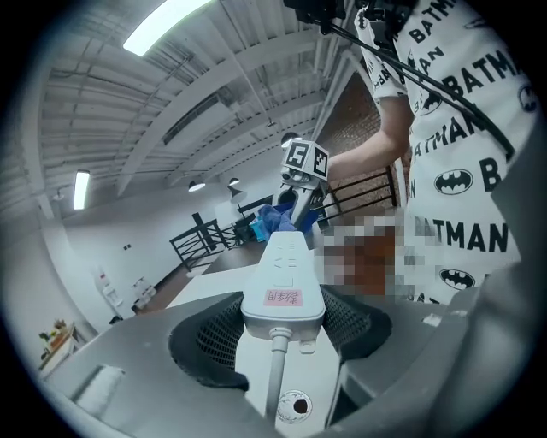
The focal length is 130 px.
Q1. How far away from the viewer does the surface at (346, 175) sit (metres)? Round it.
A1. 0.3 m.

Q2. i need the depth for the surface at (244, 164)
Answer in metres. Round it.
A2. 5.8 m.

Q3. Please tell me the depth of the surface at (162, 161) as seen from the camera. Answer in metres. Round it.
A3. 2.6 m.

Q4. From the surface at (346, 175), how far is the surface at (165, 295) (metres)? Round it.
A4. 3.7 m.

